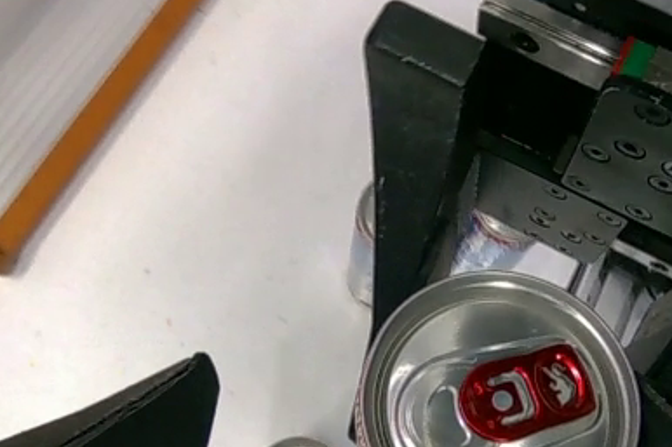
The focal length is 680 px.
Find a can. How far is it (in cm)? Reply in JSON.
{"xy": [498, 406], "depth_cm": 12.3}
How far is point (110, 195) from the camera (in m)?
0.501
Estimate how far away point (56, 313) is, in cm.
47.3
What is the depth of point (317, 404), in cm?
48.7
